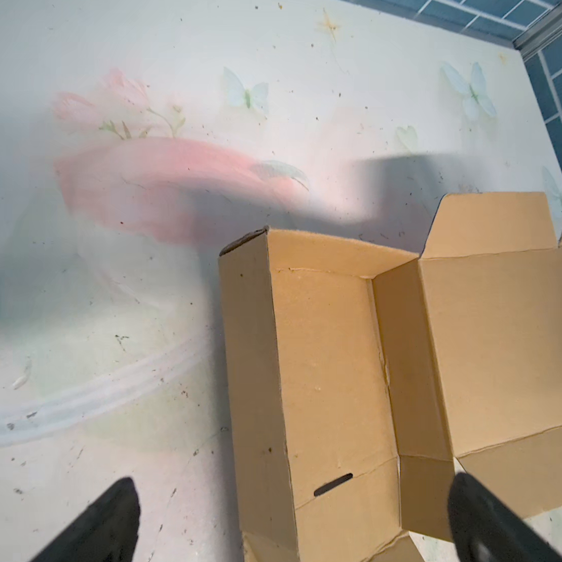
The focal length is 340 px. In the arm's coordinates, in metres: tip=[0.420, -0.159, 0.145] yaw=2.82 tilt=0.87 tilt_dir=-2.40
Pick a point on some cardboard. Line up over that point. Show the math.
Cardboard: pixel (404, 363)
Going straight down, the gripper lands at: (175, 439)
Offset right in the picture ≈ 0.168 m
Offset up in the picture ≈ 0.046 m
Picture right, in the arm's axes = (cos(yaw), sin(yaw)) = (cos(2.82), sin(2.82)) = (-0.949, 0.316)
Picture up, in the arm's axes = (-sin(yaw), cos(yaw)) = (-0.316, -0.949)
Move = offset right · picture right + offset up · picture up = 0.168 · (-0.949, 0.316) + 0.046 · (-0.316, -0.949) = (-0.174, 0.009) m
Target = tip + move = (0.420, -0.159) + (-0.174, 0.009) = (0.246, -0.150) m
Distance to move = √((-0.174)² + 0.009²) = 0.174 m
Lined up already (within 0.02 m)? 0.174 ≥ 0.02, so no
